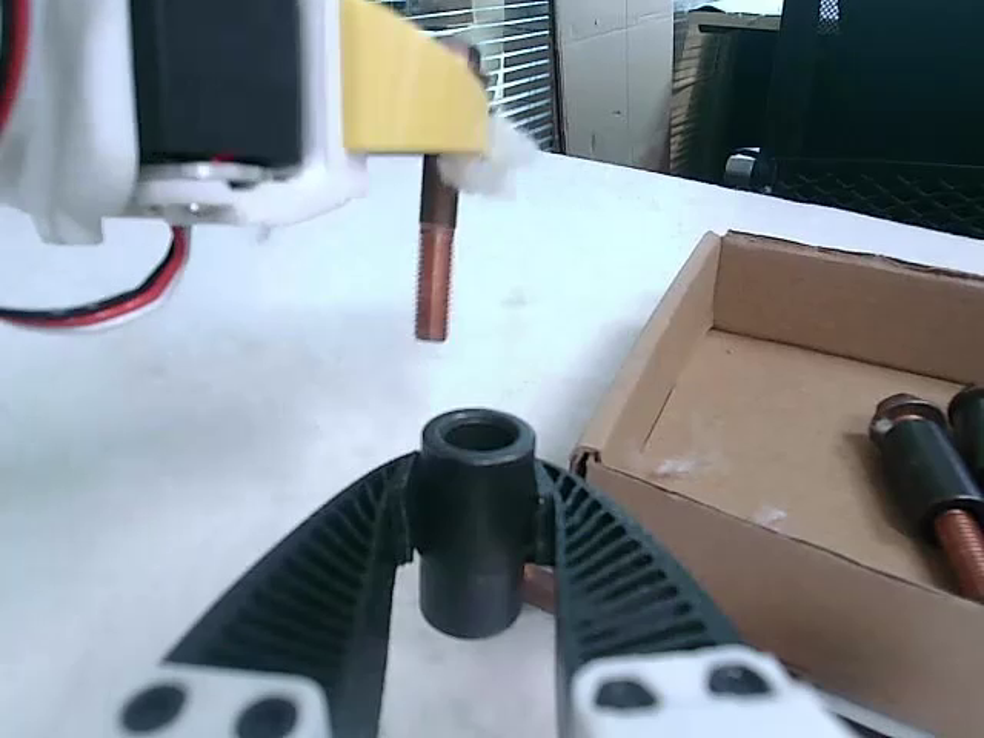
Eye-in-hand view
Question: Determine whether the sleeve near (475, 538) is narrower than 0.051 meters. (yes/no)
Answer: Yes.

Question: Is the cardboard box near (666, 509) or is the sleeve near (475, 538) the farther one from the camera?
Answer: The cardboard box.

Question: What's the end-to-end length of the sleeve near (475, 538)?
Answer: About 0.040 meters.

